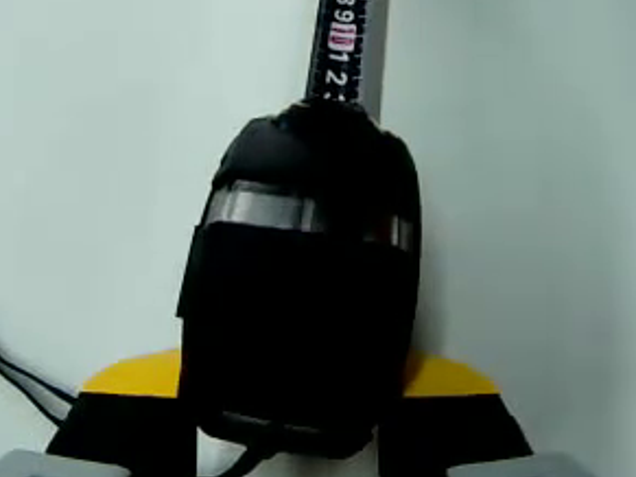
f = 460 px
So how far away from us is the spot at pixel [130, 141] in this picture (meters)? Answer in a sentence. Answer: It's 0.181 metres away.
Depth order question: does the spot at pixel [444, 182] come after the spot at pixel [138, 392] going away from the camera? Write 1 for yes and 0 for no. Answer: 1
What is the Euclidean distance between the spot at pixel [130, 141] and the blade at [348, 5] (meters)? Tell me briefly. Answer: Straight line: 0.114 metres.
Tell me the distance from the camera to the spot at pixel [40, 436]. [meters] Tell me briefly. Answer: 0.146 metres from the camera.
How far away does the blade at [348, 5] sit from the point where this was shot (meters)? Answer in a sentence. Answer: That's 0.187 metres.
Depth reading at the spot at pixel [145, 215] (meters)? Answer in a sentence. Answer: It's about 0.171 metres away.
Any idea how far the spot at pixel [444, 182] is from the spot at pixel [589, 184] (meters)? Answer in a sentence. Answer: I get 0.065 metres.
Could you estimate how far the spot at pixel [558, 375] is from the camera (meters)? Answer in a sentence. Answer: That's 0.149 metres.
